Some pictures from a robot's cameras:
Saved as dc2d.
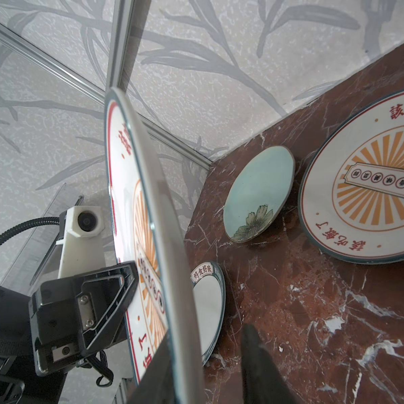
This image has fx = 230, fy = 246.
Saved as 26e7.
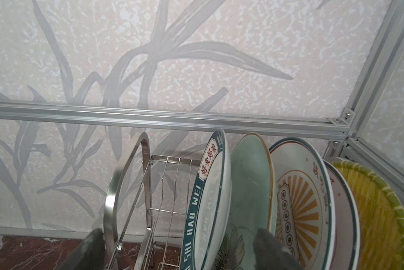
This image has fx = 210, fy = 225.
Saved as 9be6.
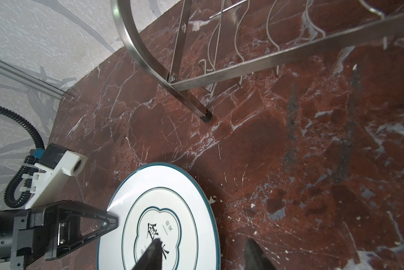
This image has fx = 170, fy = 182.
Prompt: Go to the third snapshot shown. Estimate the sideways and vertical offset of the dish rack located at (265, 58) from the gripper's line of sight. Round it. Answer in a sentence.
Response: In the wrist camera view, aligning the jaws with the dish rack located at (265, 58) takes a move of 5 centimetres to the right and 9 centimetres up.

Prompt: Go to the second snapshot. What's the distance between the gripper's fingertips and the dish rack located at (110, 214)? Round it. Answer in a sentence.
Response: The dish rack located at (110, 214) lies roughly 18 centimetres from the fingertips.

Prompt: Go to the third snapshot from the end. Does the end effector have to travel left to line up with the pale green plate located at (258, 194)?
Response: No

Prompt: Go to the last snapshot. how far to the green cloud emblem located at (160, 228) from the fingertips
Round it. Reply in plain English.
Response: Distance from the fingertips to the green cloud emblem located at (160, 228): 16 centimetres.

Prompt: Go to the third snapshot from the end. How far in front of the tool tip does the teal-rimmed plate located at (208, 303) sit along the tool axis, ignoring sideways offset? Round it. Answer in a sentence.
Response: The forward distance from the fingertips along the tool axis to the teal-rimmed plate located at (208, 303) is 26 centimetres.

